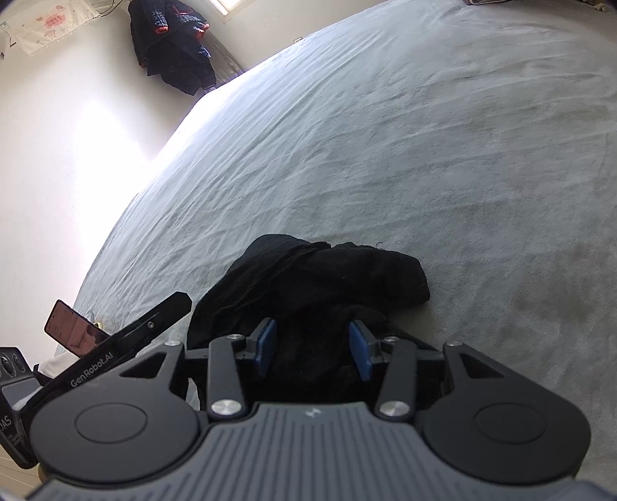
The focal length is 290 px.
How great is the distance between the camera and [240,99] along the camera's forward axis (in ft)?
2.978

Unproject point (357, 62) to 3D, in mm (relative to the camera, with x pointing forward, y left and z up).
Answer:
(521, -102, 424)

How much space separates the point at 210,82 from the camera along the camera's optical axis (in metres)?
1.960

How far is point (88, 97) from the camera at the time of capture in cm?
135.9

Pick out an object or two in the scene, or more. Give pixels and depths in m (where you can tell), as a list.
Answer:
- dark jacket [173,46]: 1.615 m
- phone [73,328]: 0.385 m
- grey bed sheet [385,135]: 0.319 m
- crumpled black garment [328,278]

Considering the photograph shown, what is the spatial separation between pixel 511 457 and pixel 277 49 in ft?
8.831

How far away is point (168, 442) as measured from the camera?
4.3 centimetres

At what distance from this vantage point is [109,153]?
1.535m

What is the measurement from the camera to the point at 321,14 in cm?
167.3

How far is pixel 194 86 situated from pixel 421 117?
2.289 m

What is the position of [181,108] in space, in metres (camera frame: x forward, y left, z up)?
(2.027, 1.107, 1.256)

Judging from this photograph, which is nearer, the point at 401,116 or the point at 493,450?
the point at 493,450

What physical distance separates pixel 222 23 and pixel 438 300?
2753 mm

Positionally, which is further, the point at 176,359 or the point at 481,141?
the point at 481,141

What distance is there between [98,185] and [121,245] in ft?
3.665

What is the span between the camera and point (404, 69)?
0.392 metres

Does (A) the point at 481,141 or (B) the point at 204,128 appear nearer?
(A) the point at 481,141

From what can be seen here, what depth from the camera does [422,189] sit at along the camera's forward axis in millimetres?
244
